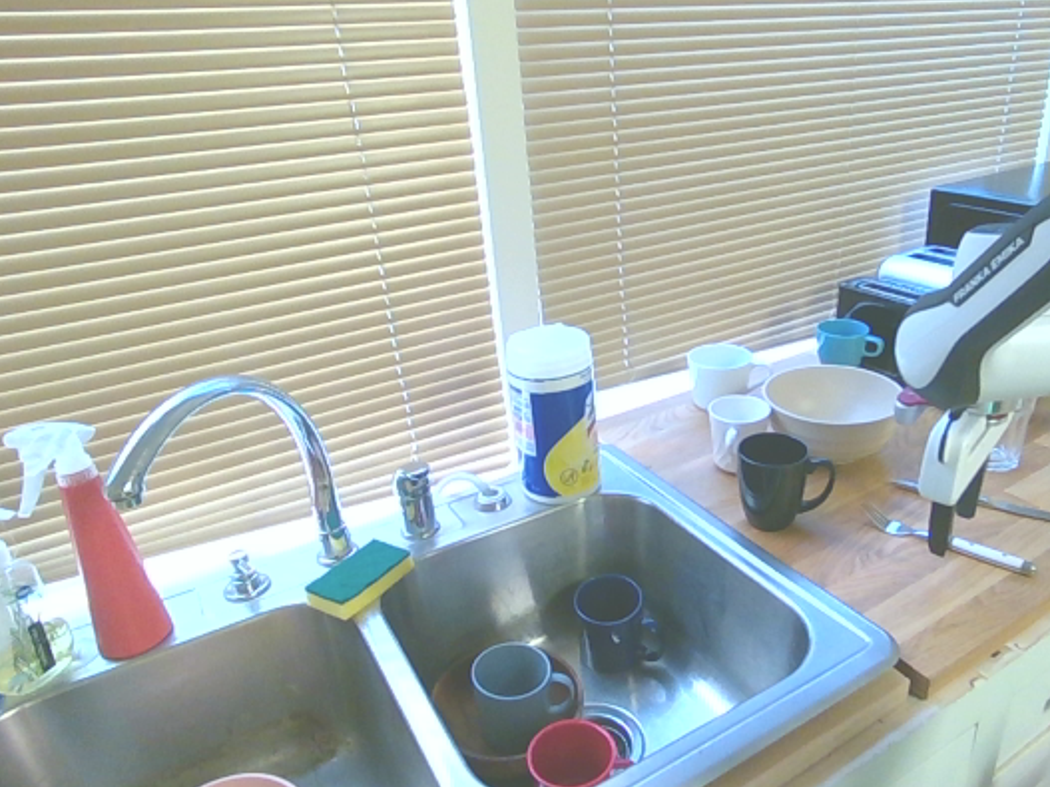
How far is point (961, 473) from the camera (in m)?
0.751
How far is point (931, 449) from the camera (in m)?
0.749
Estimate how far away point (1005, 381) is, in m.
0.636
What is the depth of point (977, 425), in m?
0.756
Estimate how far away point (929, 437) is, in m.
0.750
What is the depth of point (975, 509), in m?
0.888
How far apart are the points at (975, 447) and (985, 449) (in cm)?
3.9
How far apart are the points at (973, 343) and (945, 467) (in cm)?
18.6
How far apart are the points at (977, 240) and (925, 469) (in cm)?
21.8
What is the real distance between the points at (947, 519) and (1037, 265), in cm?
35.7
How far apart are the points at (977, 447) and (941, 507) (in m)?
0.072
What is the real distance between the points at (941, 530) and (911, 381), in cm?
23.9
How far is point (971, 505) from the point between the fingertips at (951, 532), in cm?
4.4
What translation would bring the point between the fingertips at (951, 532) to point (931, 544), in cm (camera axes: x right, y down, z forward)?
-3.6, 0.6, -3.3
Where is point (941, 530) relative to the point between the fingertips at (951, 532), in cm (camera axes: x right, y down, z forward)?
-3.4, -1.2, -5.2
